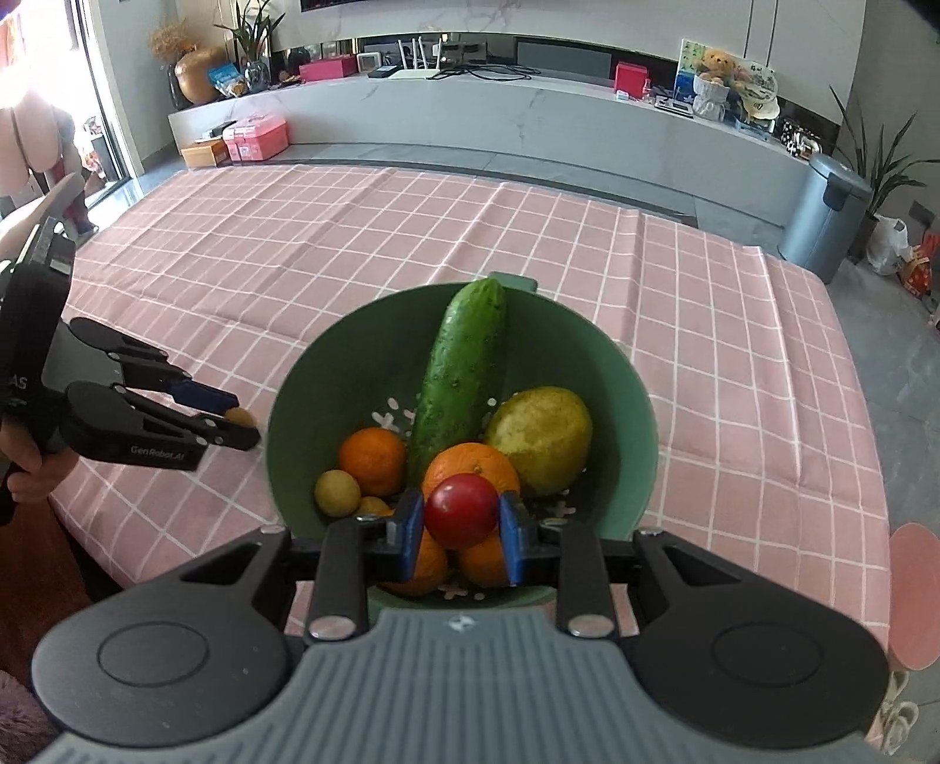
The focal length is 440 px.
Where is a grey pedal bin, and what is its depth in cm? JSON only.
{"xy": [823, 217], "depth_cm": 91.7}
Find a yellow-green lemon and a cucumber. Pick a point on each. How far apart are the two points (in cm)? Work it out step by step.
Yellow-green lemon: at (543, 438), depth ~ 21.9 cm
Cucumber: at (463, 365), depth ~ 23.3 cm
Offset in the image plane ~ 5.5 cm
Depth offset = 23.3 - 21.9 = 1.4 cm
Distance = sqrt(offset in the image plane**2 + depth offset**2) = sqrt(5.5**2 + 1.4**2) = 5.7 cm
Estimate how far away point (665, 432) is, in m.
0.29
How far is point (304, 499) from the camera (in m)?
0.21
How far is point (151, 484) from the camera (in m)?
0.27
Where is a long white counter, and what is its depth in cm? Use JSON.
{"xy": [529, 123], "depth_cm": 140.2}
